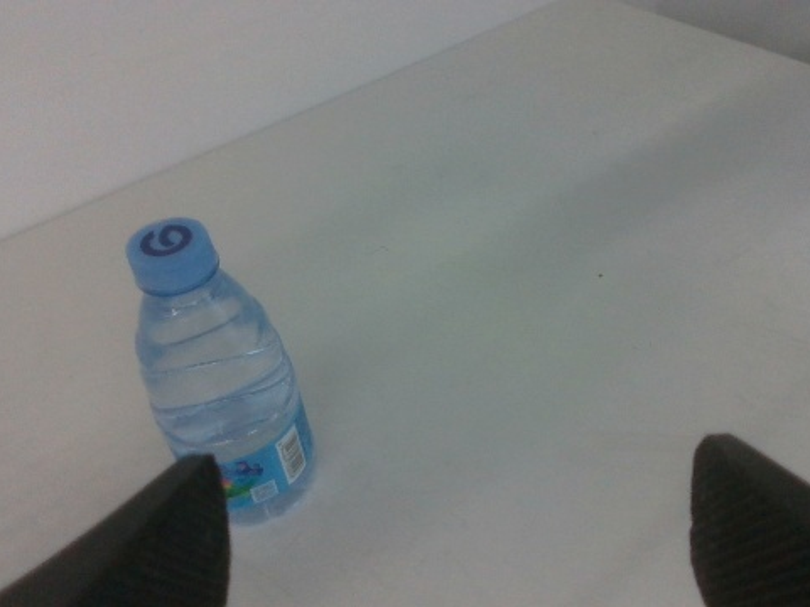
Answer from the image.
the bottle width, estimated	5.7 centimetres
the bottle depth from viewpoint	31.4 centimetres
